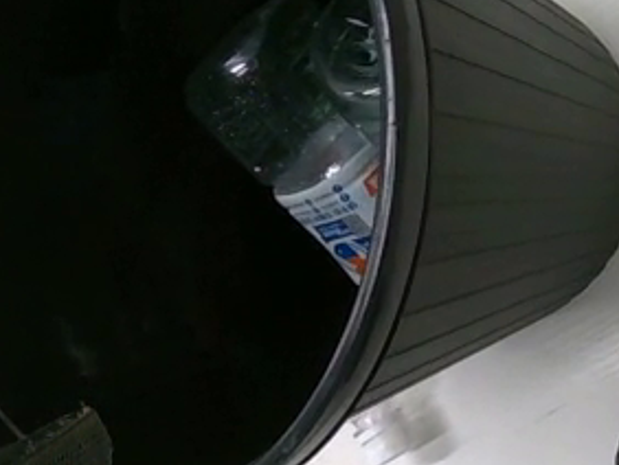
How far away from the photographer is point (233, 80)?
395 millimetres

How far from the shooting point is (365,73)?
0.380m

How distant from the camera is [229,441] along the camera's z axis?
12.25 inches

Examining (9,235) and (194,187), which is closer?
(9,235)

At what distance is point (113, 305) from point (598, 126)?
8.73 inches

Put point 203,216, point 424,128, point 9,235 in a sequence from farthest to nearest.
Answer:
point 203,216
point 9,235
point 424,128

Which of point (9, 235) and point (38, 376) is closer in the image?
point (38, 376)

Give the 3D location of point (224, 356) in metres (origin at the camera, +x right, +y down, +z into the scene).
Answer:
(-0.038, 0.056, 0.391)

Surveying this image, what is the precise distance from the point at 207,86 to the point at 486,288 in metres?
0.180

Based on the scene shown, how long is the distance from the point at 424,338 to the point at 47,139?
0.206 m

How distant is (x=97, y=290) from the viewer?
0.386m

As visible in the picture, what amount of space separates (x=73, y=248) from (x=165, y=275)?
4.4 centimetres

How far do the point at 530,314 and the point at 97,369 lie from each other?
185 millimetres

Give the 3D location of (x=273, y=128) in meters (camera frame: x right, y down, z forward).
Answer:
(-0.016, -0.046, 0.402)

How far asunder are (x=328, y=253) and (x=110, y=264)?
0.122 metres

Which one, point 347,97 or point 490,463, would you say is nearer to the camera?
point 347,97

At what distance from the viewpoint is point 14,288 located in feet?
1.194

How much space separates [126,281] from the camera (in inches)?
15.59

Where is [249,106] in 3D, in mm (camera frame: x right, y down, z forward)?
(-26, -56, 399)

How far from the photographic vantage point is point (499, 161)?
26.1 centimetres

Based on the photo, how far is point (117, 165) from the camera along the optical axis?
0.408m

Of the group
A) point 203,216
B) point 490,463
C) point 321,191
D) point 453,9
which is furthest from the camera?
point 490,463

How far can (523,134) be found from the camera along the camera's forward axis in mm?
278
